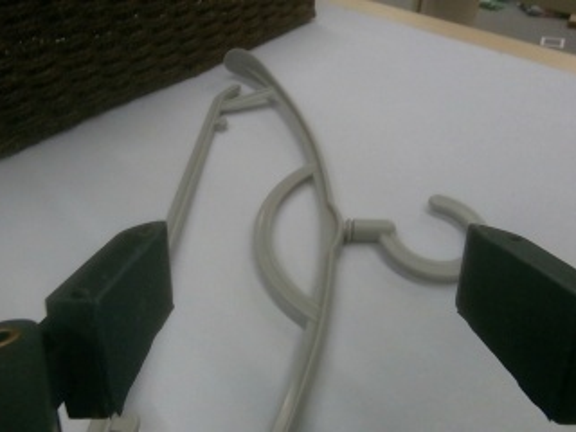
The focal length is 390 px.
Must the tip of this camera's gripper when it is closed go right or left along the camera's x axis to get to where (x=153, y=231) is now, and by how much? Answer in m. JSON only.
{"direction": "left", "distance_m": 0.037}

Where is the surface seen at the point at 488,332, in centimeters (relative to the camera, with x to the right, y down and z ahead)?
(4.6, 2.6, 9.0)

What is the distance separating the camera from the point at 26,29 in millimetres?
267

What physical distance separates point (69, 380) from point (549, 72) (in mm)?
445

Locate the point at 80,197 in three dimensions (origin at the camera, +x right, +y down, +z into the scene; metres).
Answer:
(-0.142, -0.013, 0.264)

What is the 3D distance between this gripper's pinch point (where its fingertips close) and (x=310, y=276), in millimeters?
108

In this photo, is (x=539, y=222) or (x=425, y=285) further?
(x=539, y=222)

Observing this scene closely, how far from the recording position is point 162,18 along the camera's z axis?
1.092ft

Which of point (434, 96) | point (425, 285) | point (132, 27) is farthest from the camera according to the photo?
point (434, 96)

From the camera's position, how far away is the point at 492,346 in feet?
0.290

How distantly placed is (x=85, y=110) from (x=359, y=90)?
236mm

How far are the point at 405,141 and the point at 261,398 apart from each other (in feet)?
0.700

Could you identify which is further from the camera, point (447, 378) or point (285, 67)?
point (285, 67)

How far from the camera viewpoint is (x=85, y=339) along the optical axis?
0.212 ft

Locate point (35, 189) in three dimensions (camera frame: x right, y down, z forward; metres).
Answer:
(-0.179, -0.018, 0.270)

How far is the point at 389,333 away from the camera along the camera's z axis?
0.630ft

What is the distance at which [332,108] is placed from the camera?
1.096 ft

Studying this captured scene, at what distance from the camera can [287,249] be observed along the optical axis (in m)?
0.230

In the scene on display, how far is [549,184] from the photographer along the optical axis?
0.264 metres

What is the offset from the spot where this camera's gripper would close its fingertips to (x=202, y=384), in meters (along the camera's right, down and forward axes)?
(-0.045, 0.070, 0.064)

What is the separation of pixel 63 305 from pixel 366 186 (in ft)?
0.734

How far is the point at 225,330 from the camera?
195 mm

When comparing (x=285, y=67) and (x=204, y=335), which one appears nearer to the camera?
(x=204, y=335)

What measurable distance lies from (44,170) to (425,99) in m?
0.313

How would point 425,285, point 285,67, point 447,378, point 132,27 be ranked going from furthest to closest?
1. point 285,67
2. point 132,27
3. point 425,285
4. point 447,378

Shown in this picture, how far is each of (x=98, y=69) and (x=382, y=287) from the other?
278 mm

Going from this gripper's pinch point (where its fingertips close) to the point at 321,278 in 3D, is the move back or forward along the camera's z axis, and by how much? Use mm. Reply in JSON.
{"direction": "forward", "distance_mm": 100}
